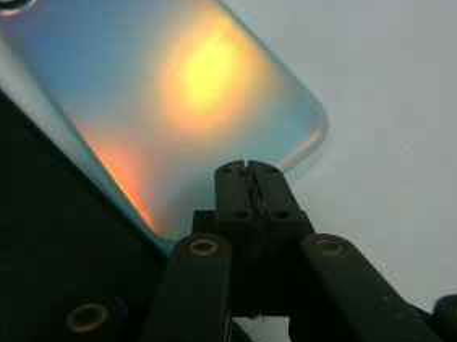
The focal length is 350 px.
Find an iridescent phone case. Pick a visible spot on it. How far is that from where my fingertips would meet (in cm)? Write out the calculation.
Where the fingertips would meet: pixel (242, 203), depth ≈ 11.4 cm
Iridescent phone case: pixel (180, 101), depth ≈ 13.2 cm
Ahead = object depth - fingertip depth = 13.2 - 11.4 = 1.8 cm
Right of the fingertips ≈ -2.1 cm
Down from the fingertips ≈ -3.7 cm
Total distance = √(ahead² + right² + down²) = √(1.8² + (-2.1)² + (-3.7)²) = 4.6 cm
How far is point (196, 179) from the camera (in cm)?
12.3
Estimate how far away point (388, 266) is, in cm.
11.5
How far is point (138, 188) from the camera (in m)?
0.12
